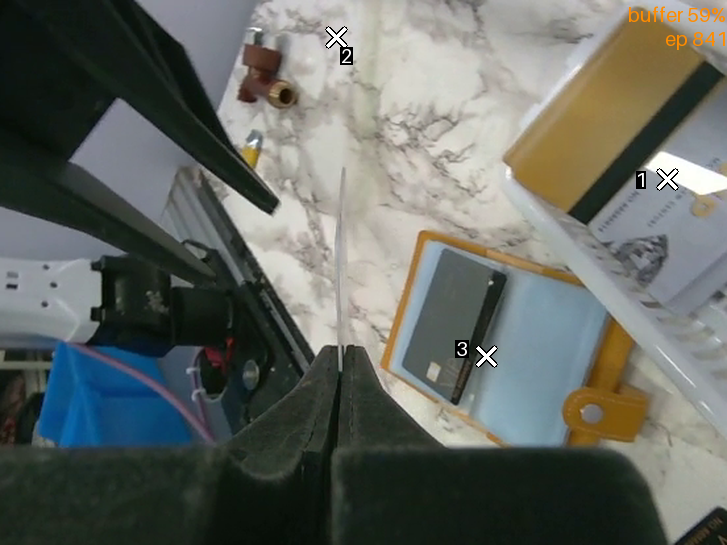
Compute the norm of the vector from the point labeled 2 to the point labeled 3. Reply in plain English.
Around 33.4 centimeters, point to point.
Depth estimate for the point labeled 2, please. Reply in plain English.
48.1 centimeters from the camera.
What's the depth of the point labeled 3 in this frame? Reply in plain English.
Depth: 30.2 centimeters.
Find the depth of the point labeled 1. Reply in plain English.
Depth: 23.3 centimeters.
